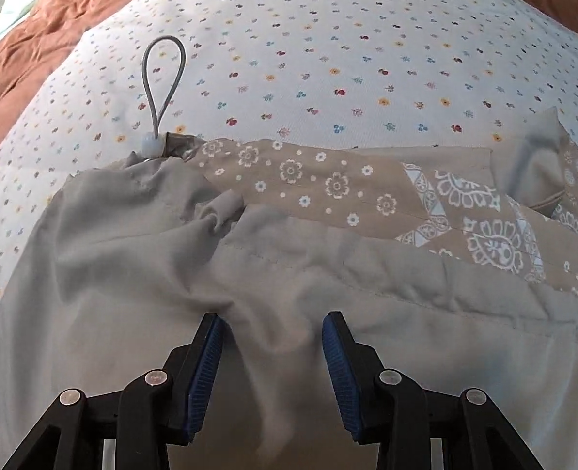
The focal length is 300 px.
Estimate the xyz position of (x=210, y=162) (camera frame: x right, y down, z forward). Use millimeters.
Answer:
(-42, -40, 156)

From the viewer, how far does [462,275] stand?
0.116m

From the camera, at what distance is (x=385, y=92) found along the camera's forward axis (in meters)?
0.190

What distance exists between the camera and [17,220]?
0.175 meters

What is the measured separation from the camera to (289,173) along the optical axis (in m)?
0.149

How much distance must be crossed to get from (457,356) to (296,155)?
0.397 ft

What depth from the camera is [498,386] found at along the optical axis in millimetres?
92

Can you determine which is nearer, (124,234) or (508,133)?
(124,234)

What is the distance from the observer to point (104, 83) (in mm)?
230

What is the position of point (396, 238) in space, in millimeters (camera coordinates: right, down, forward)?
(48, 1, 127)

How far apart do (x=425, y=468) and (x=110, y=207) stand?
161 mm

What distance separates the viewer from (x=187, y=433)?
6.0 cm

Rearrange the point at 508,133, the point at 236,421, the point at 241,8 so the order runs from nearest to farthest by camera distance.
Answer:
the point at 236,421 → the point at 508,133 → the point at 241,8

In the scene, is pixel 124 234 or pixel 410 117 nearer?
pixel 124 234

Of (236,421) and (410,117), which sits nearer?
(236,421)

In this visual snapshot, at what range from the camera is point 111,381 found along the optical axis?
4.37 inches

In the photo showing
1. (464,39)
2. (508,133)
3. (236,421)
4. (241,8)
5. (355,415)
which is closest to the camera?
(355,415)

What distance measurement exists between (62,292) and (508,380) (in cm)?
22.6

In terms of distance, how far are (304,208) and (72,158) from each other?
0.200 m

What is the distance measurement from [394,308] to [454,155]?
89mm

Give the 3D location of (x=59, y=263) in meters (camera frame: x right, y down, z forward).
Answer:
(-0.123, 0.014, 0.127)

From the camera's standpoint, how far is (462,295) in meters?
0.113

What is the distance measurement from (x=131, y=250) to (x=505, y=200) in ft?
0.596
